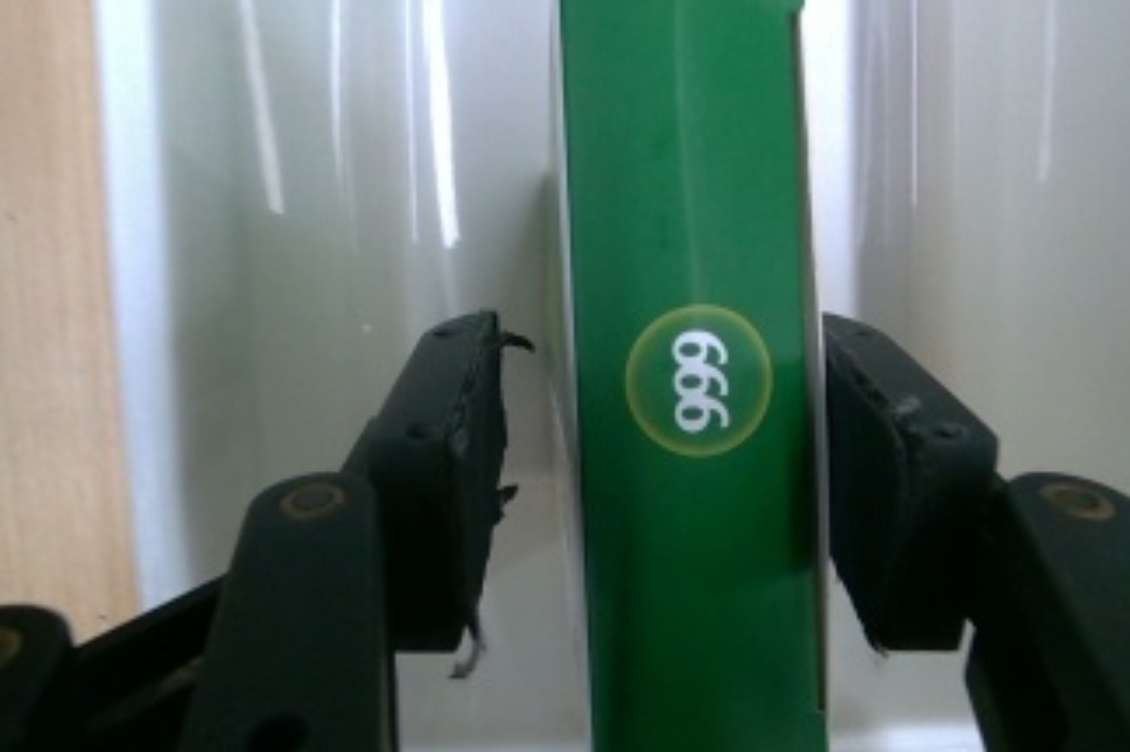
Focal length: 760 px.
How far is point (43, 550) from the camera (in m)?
0.23
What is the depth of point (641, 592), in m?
0.08
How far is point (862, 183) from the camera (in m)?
0.23
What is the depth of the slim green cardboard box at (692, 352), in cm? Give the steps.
Actual span: about 2.5 cm
Edge pixels: (570, 355), (805, 350)
Span in the image = sqrt((805 - 570)^2 + (355 - 350)^2) = 235 px
Distance = focal length * actual span / span in the image = 760 * 2.5 / 235 = 8.1 cm
